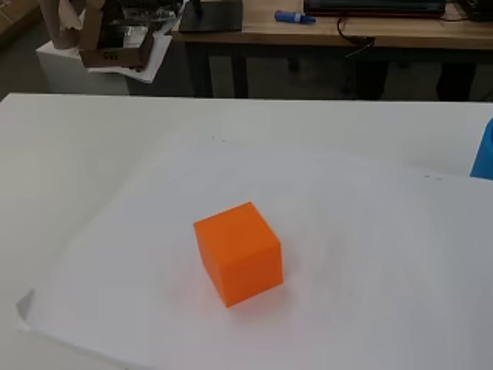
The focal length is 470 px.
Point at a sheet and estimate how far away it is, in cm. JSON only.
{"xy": [370, 232], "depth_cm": 32.1}
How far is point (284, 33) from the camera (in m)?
1.234
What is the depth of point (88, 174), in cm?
65.4
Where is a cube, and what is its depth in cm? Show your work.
Location: (239, 253)
Edges: (223, 211), (259, 293)
Apparent size = √((259 − 223)² + (293 − 211)²) = 90 px
True size ≈ 5.5 cm
Distance from the camera = focal length × true size ÷ apparent size = 470 × 5.5 ÷ 90 = 28.7 cm
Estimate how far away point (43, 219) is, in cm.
59.5
